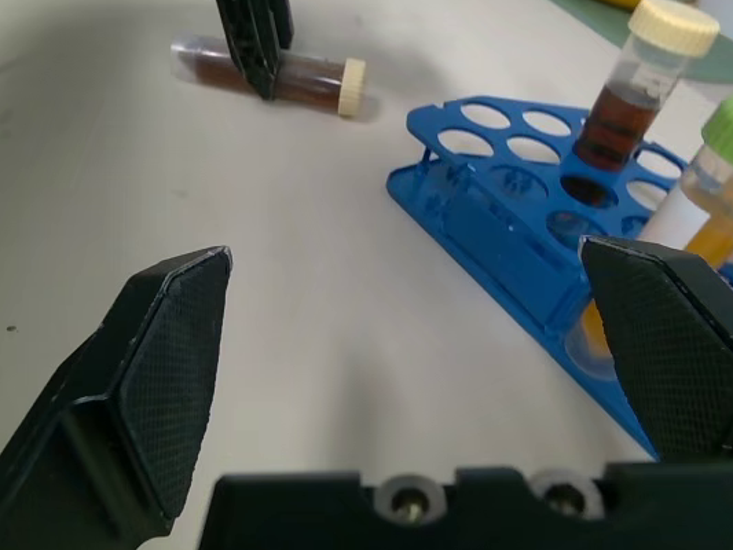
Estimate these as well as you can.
<question>Can you tell how far the spot at pixel (x=134, y=318) is from the camera in centimetres?</question>
<answer>About 7.0 cm.</answer>
<question>Answer this for the image: the spot at pixel (x=176, y=347) closer to the camera than the spot at pixel (x=472, y=407)?</question>
<answer>Yep.</answer>
<question>Find the depth of the spot at pixel (x=95, y=352). Report lengths in centimetres.</question>
<answer>About 6.5 cm.</answer>
<question>What's the z-distance of the spot at pixel (x=147, y=490) from the camera in centimetres?</question>
<answer>About 6.8 cm.</answer>
<question>The spot at pixel (x=400, y=334) vs the spot at pixel (x=39, y=414), which is nearer the lens?</question>
<answer>The spot at pixel (x=39, y=414).</answer>
<question>What's the as-the-crow-flies distance from the spot at pixel (x=176, y=347) to the spot at pixel (x=134, y=318) in centimetres?</question>
<answer>About 0.8 cm.</answer>
<question>Now find how far the spot at pixel (x=39, y=414) is from the spot at pixel (x=147, y=490). Report lengths in centimetres.</question>
<answer>About 1.7 cm.</answer>
<question>Tell me how far it is between the spot at pixel (x=95, y=352) and the spot at pixel (x=472, y=407). Report lengths in centimetres.</question>
<answer>About 15.6 cm.</answer>
